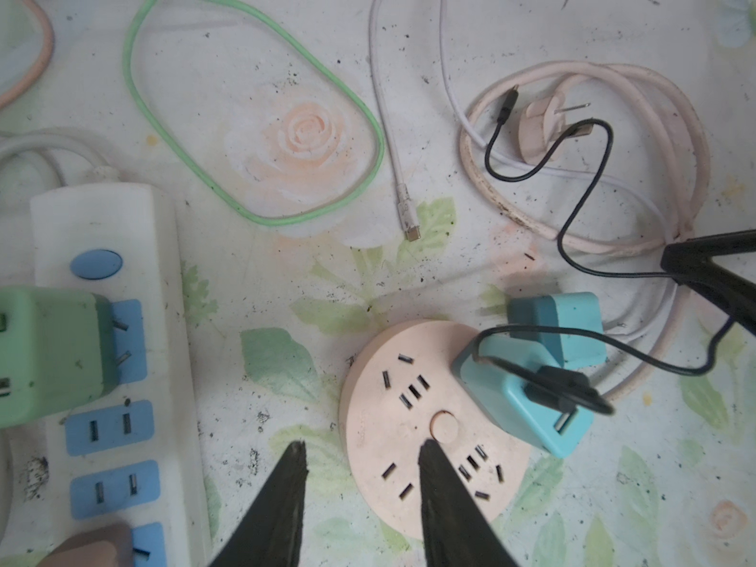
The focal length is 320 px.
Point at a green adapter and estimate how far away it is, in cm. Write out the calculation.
Location: (25, 341)
Endpoints: (5, 288), (32, 420)
Size in pixels = √((32 − 5)² + (420 − 288)²) = 135 px
Physical size ≈ 3.9 cm
Depth = focal length × physical size / size in pixels = 320 × 3.9 / 135 = 9.2 cm
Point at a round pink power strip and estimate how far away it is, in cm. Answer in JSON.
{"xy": [406, 403], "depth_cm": 16.3}
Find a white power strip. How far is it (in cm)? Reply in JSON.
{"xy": [121, 445], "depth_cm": 13.8}
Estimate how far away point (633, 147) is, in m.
0.241
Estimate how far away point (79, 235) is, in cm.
14.4
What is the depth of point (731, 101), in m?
0.263
